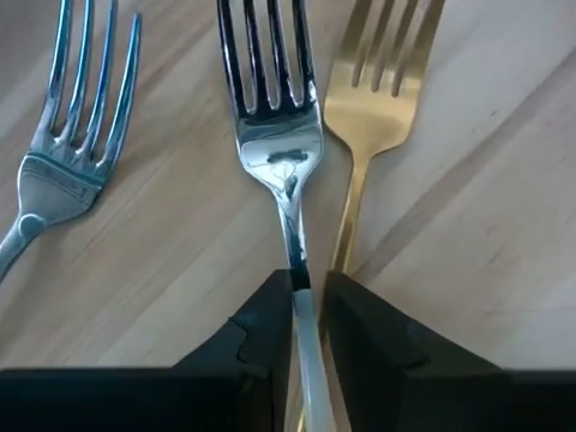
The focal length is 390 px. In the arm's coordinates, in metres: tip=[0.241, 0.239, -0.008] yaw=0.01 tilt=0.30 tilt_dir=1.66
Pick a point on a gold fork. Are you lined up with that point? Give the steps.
Gold fork: at (379, 70)
Going straight down, the gripper lands at: (310, 287)
Offset right in the image ≈ 0.018 m
Offset up in the image ≈ 0.058 m
Image right, in the arm's axes = (cos(yaw), sin(yaw)) = (cos(0.01), sin(0.01)) = (1.000, 0.010)
Image up, in the arm's axes = (-sin(yaw), cos(yaw)) = (-0.010, 1.000)
Move = offset right · image right + offset up · image up = 0.018 · (1.000, 0.010) + 0.058 · (-0.010, 1.000) = (0.017, 0.058) m
New position = tip + move = (0.241, 0.239) + (0.017, 0.058) = (0.258, 0.297) m
Distance to move = √(0.017² + 0.058²) = 0.060 m
Lined up (within 0.02 m)? 0.060 ≥ 0.02, so no
